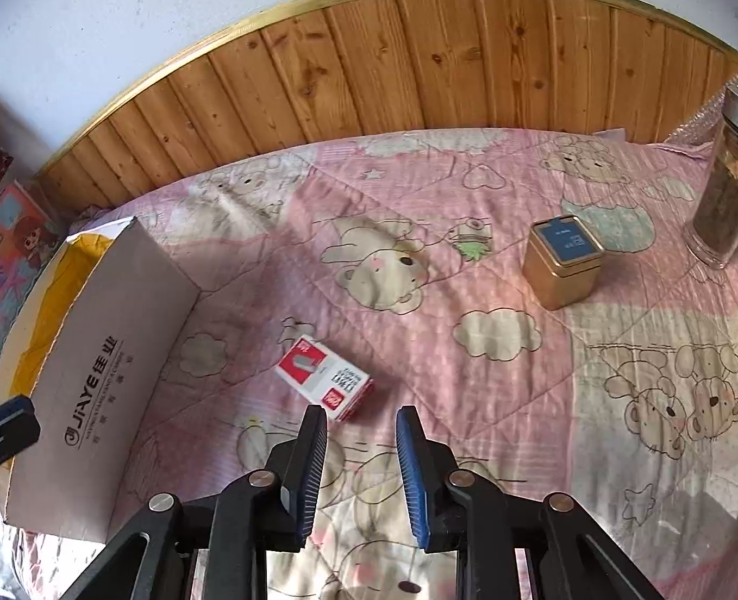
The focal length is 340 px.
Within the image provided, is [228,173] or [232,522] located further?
[228,173]

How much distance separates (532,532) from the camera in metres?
0.058

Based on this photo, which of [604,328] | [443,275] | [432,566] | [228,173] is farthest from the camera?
[228,173]

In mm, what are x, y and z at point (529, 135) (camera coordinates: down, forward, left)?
(-221, 369, -211)

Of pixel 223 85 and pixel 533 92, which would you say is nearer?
pixel 533 92

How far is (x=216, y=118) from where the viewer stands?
444 mm

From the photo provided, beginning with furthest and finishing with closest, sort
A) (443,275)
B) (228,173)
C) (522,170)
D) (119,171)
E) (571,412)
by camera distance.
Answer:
(119,171)
(228,173)
(522,170)
(443,275)
(571,412)

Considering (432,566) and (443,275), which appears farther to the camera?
(443,275)

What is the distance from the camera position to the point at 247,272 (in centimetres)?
33.2

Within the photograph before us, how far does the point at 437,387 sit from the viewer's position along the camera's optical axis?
0.216 metres

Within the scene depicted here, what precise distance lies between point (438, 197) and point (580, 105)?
0.904 ft

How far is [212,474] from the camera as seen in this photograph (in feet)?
0.693

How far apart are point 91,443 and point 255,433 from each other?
0.523 ft

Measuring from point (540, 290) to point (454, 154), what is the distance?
22.5 centimetres

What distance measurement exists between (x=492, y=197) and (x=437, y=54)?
0.214 metres

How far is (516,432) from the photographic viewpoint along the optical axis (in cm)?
18.5

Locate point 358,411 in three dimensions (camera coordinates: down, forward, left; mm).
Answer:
(75, 219, 7)

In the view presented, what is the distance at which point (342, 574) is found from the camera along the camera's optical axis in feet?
0.504

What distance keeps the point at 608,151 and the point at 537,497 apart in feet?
1.379

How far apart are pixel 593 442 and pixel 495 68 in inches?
16.71

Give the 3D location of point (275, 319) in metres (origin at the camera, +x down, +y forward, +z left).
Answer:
(0.017, 0.284, 0.081)

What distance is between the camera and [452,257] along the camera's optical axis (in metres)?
0.280

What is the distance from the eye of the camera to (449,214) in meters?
0.312
